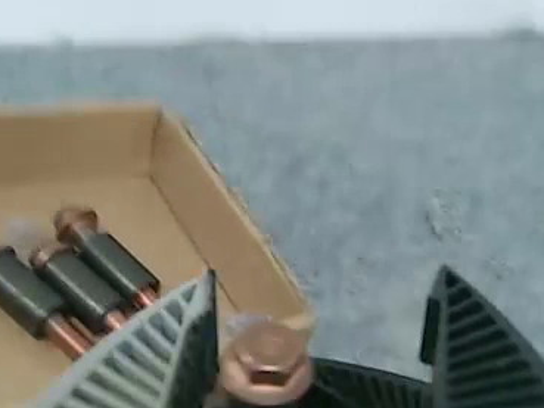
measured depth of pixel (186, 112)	17.2in
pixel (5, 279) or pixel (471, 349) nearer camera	pixel (471, 349)
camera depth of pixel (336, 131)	18.2in
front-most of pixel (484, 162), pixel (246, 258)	pixel (246, 258)
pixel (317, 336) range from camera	11.8in
